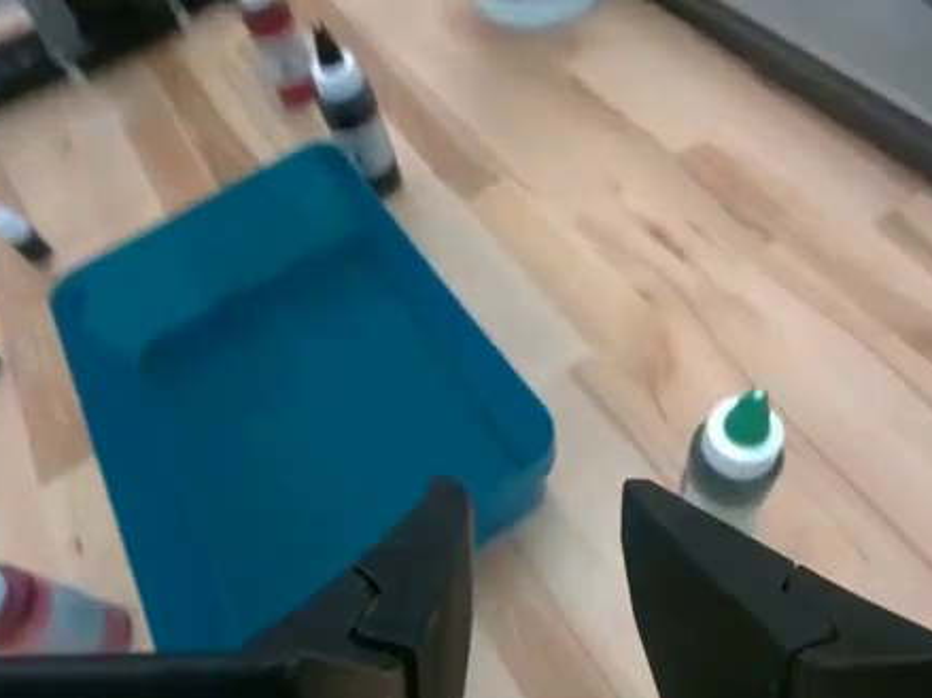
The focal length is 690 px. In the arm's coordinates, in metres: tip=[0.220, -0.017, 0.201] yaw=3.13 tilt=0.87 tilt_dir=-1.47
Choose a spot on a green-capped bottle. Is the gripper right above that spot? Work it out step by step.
Green-capped bottle: at (733, 444)
Spot straight below the gripper: (573, 675)
Error right in the image ≈ 0.063 m
Error up in the image ≈ 0.065 m
Image right, in the arm's axes = (cos(yaw), sin(yaw)) = (cos(3.13), sin(3.13)) = (-1.000, 0.012)
Image up, in the arm's axes = (-sin(yaw), cos(yaw)) = (-0.012, -1.000)
Move = error right * image right + error up * image up = 0.063 * (-1.000, 0.012) + 0.065 * (-0.012, -1.000) = (-0.064, -0.064) m
New position = tip + move = (0.220, -0.017) + (-0.064, -0.064) = (0.156, -0.081) m
Distance to move = sqrt((-0.064)^2 + (-0.064)^2) = 0.091 m
Lined up (within 0.02 m)? 0.091 >= 0.02, so no
